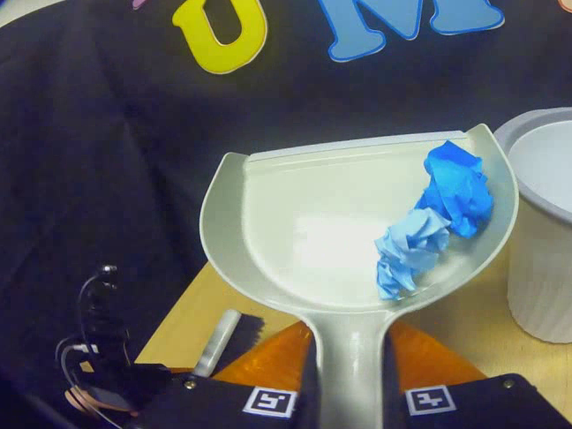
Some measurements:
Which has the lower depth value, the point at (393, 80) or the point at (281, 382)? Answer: the point at (281, 382)
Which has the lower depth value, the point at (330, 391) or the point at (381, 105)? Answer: the point at (330, 391)
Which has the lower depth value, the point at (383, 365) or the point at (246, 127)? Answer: the point at (383, 365)
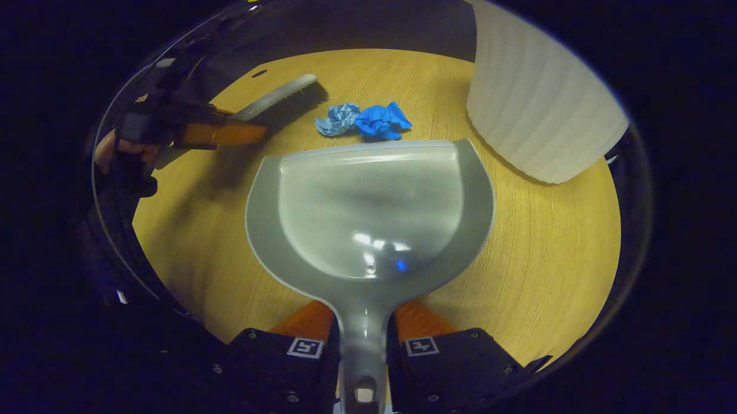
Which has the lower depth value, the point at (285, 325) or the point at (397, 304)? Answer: the point at (285, 325)
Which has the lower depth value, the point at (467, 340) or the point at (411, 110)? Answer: the point at (467, 340)
